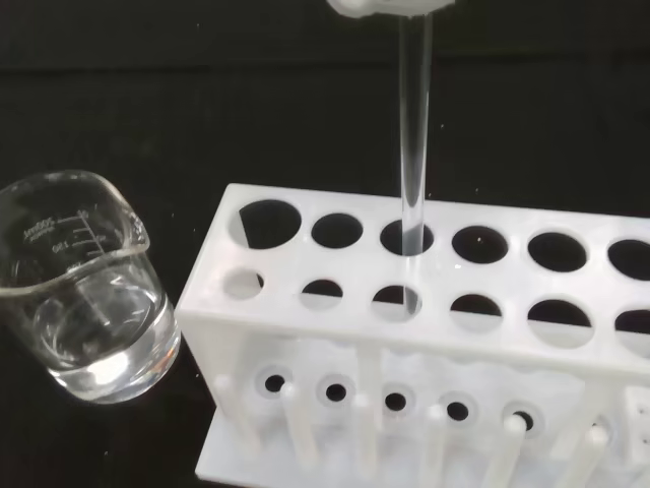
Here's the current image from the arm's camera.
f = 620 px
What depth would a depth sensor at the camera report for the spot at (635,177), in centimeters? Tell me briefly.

The depth of the spot at (635,177) is 38.3 centimetres.

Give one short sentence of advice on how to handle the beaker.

Grip the glass beaker gently and keep it upright so the liquid doesn't spill.

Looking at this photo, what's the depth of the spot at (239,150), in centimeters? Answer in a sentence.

The distance from the camera to the spot at (239,150) is 42.5 centimetres.

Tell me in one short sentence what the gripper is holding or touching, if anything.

The gripper is holding a thin, clear glass rod or tube upright.

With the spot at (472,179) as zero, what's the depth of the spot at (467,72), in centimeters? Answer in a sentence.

The camera's distance to the spot at (467,72) is greater than its distance to the spot at (472,179) by 7.0 centimetres.

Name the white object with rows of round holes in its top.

A test tube rack

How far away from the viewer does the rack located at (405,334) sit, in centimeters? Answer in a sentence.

The distance from the camera to the rack located at (405,334) is 22.0 centimetres.

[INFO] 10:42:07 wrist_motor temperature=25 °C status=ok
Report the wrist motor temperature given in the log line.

25 °C

